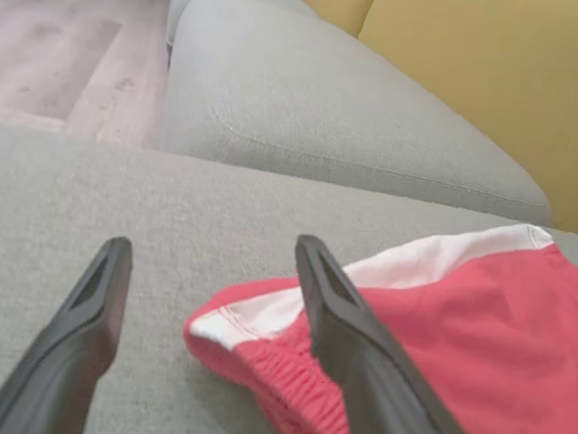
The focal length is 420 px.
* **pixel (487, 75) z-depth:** 0.945 m
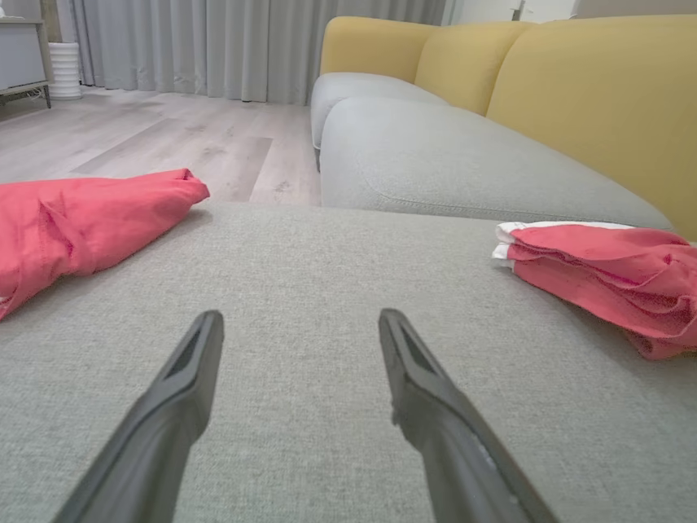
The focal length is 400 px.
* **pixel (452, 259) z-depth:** 0.347 m
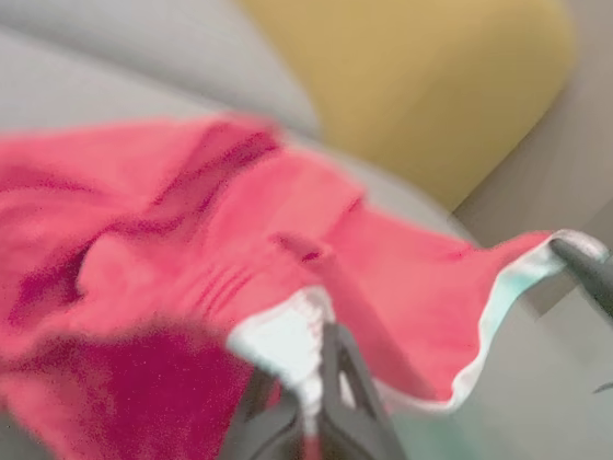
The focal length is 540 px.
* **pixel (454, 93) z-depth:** 0.828 m
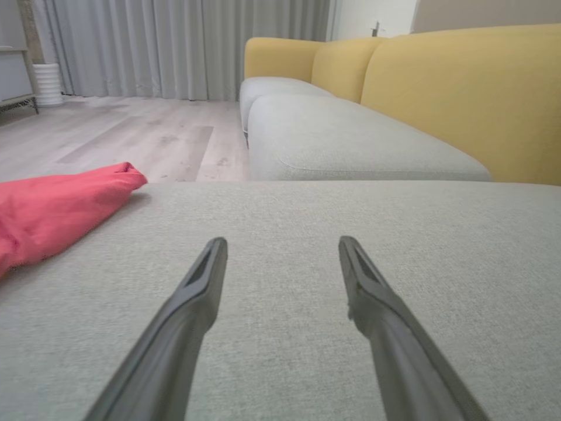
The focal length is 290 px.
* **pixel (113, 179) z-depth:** 0.310 m
